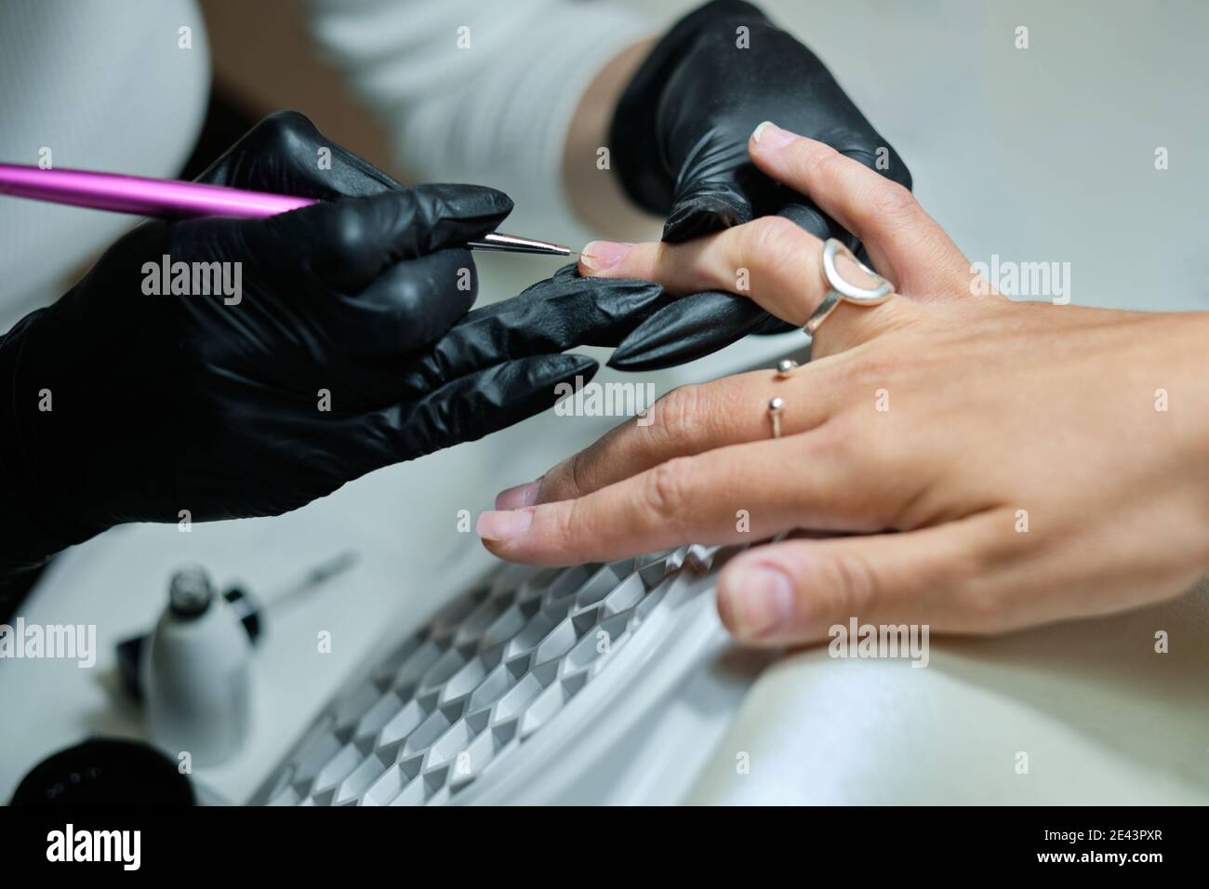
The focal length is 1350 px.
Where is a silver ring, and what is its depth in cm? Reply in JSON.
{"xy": [844, 288], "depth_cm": 27.8}
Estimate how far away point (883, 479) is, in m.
0.25
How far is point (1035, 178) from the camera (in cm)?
40.2
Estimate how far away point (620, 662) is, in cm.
24.7
